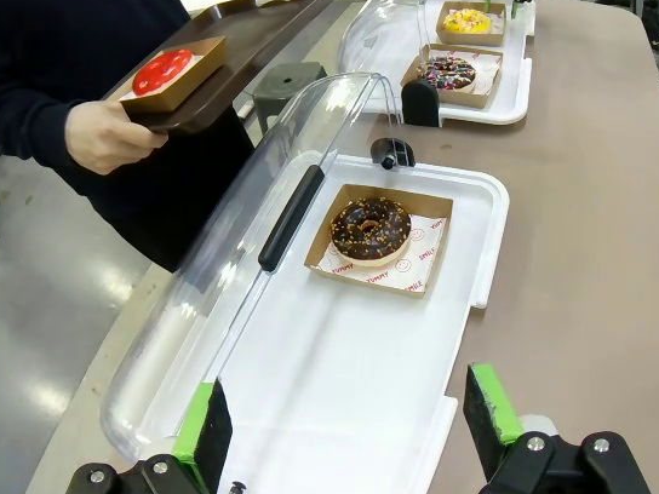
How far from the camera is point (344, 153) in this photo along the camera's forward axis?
0.616 m

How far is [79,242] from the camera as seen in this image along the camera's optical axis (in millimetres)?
2102

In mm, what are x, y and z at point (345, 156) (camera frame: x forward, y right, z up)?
(595, 22, 124)

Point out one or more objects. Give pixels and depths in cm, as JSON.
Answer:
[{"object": "chocolate donut", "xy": [370, 229], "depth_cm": 49.5}]

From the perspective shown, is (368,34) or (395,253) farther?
(368,34)

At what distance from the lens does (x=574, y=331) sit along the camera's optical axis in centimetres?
40.4

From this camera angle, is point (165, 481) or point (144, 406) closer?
point (165, 481)

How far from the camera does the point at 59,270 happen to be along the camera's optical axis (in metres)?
2.025

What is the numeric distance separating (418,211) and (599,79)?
43.9 cm

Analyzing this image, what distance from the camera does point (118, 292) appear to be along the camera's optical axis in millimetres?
1840

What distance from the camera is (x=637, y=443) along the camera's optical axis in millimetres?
319

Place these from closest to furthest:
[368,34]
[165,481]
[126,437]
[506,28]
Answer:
1. [165,481]
2. [126,437]
3. [368,34]
4. [506,28]

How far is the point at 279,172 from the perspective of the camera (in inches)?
14.81

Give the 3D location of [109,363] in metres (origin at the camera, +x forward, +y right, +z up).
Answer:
(1.602, -0.904, -0.478)

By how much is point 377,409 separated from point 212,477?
321mm

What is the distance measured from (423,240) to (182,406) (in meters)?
0.327

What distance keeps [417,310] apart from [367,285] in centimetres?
6.0

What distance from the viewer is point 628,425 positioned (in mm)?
333
